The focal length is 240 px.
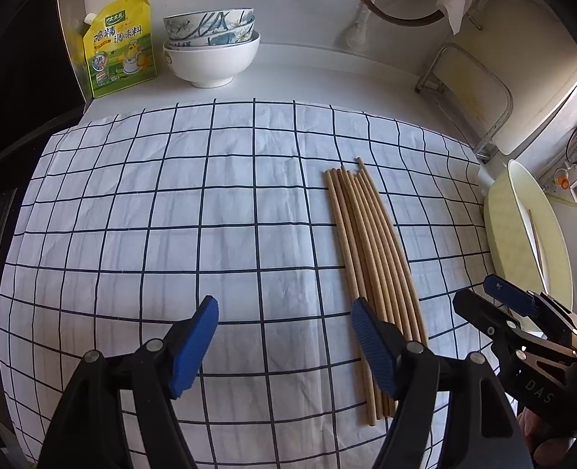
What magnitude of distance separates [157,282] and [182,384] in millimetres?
112

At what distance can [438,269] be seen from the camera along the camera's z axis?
0.673 feet

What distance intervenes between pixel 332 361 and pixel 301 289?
2.39 inches

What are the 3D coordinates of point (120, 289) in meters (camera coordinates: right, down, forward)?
(-0.133, 0.043, 0.147)

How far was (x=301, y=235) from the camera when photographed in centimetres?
19.4

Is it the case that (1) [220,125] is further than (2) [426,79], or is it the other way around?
(2) [426,79]

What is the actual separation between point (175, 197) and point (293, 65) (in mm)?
330

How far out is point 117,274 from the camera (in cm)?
15.1

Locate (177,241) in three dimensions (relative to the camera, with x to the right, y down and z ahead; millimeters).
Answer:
(-89, 6, 173)

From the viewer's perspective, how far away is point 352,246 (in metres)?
0.193

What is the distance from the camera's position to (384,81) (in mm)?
386

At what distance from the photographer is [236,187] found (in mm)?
203

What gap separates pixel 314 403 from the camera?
0.449ft

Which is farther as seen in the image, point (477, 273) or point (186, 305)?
point (477, 273)

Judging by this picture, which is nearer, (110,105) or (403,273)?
(403,273)

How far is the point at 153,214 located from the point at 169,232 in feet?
0.083

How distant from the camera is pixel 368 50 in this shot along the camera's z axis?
324mm

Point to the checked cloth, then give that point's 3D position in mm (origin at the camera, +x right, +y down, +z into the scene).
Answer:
[171, 220], at (-98, -12, 179)
